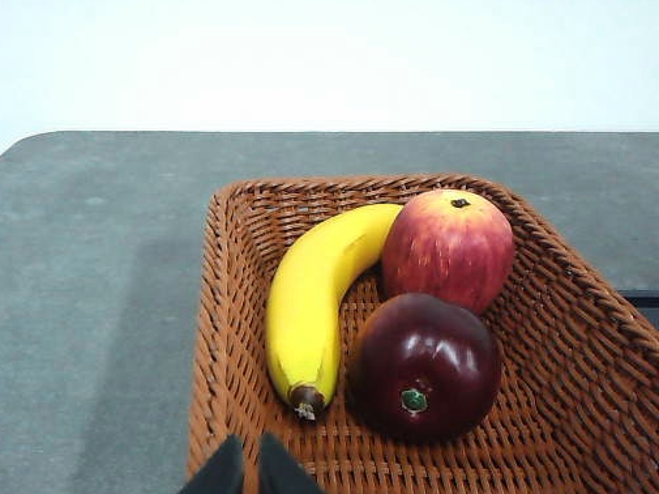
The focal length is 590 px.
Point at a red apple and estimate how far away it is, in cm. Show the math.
Location: (448, 250)
Edge pixels: (388, 236), (511, 260)
Span in the image = √((511 − 388)² + (260 − 236)²) = 125 px
Physical span ≈ 6.6 cm
Distance from the camera = focal length × physical span / span in the image = 590 × 6.6 / 125 = 31.2 cm
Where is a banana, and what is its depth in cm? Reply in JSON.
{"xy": [324, 262], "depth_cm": 32.8}
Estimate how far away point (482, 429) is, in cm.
27.5
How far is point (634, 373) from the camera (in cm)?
24.5
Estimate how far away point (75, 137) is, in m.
0.690
